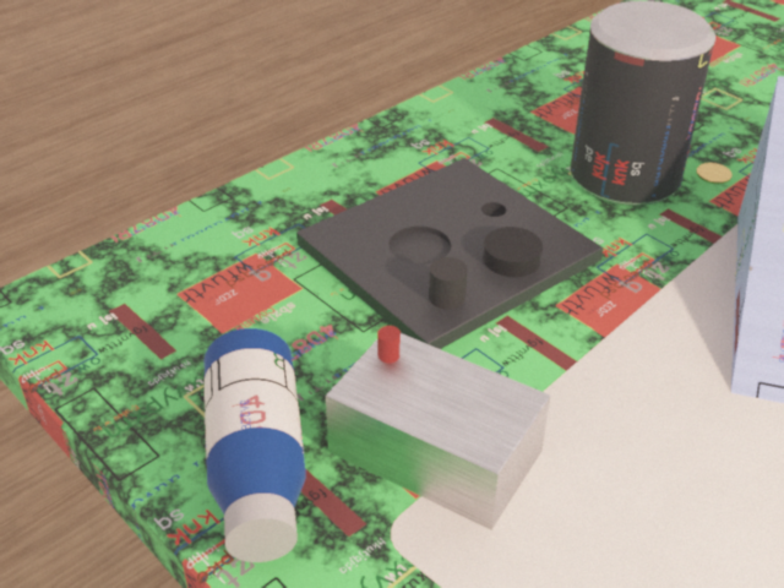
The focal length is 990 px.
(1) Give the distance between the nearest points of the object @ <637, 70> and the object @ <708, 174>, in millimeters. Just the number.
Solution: 13
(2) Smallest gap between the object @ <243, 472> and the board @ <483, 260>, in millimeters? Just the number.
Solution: 70
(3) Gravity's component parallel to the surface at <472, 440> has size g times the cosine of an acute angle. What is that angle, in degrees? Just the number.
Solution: 90
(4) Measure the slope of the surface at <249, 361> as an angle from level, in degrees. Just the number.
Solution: 3
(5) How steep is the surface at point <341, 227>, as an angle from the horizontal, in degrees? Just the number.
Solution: 0
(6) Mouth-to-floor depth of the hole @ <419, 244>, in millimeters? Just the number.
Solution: 4
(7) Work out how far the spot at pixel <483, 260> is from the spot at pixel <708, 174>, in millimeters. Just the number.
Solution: 191
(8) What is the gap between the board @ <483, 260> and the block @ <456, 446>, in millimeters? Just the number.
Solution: 29
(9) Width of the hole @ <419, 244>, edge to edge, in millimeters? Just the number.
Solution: 37
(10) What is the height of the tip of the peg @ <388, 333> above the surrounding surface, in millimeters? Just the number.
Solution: 14
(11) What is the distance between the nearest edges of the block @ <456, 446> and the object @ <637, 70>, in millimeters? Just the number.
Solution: 212
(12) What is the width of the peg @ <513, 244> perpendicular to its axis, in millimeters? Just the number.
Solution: 34
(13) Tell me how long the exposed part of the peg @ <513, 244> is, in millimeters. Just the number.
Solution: 11
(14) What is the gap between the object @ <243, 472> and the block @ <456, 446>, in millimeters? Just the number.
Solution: 13
